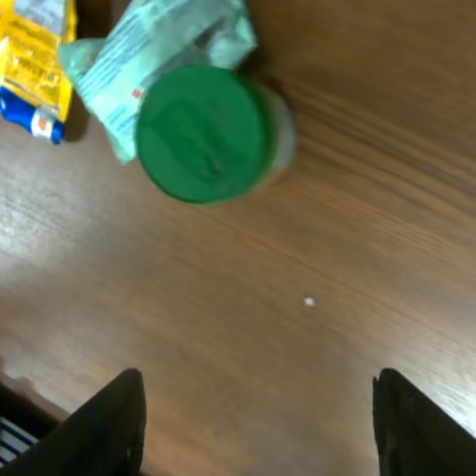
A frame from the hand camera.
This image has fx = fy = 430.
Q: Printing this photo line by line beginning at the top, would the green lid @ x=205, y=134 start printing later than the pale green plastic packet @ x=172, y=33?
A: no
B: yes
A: B
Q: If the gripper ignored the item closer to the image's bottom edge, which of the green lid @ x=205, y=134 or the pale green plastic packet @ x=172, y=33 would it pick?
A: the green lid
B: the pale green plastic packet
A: B
